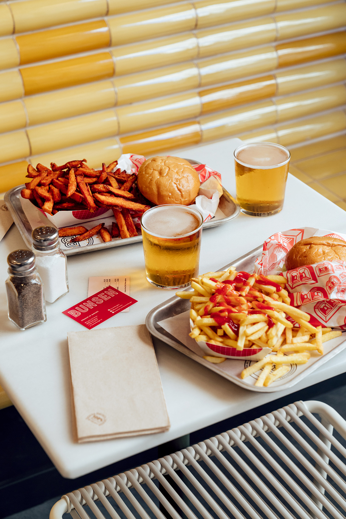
Prompt: How much is the distance from the folded paper napkin at <115, 384> to the sweet potato fries at <87, 194> (meters)?
Response: Close to 0.350m.

Prompt: How much is the distance from the stainless steel tray at <97, 242> to the surface at <165, 257> (meters)?
Response: Close to 0.158m.

Prompt: How much is the distance from the glass of lager beer at <171, 244> to the surface at <164, 329> (meters)?
Response: Close to 0.124m.

Prompt: How much is the distance from the surface at <106, 408> to the surface at <78, 439> (meters)?
Response: Close to 0.052m.

Prompt: Which one is closer up, the folded paper napkin at <115, 384> or the sweet potato fries at <87, 194>?
Response: It's the folded paper napkin.

Prompt: Range to the glass of lager beer at <171, 244> (meters)?
Response: Its depth is about 1.124m.

Prompt: Which one is farther, camera-wise: the surface at <78, 439> or the stainless steel tray at <97, 242>?
Response: the stainless steel tray at <97, 242>

Prompt: How do the surface at <165, 257> and the surface at <106, 408> compare, which is closer to the camera?
Response: the surface at <106, 408>

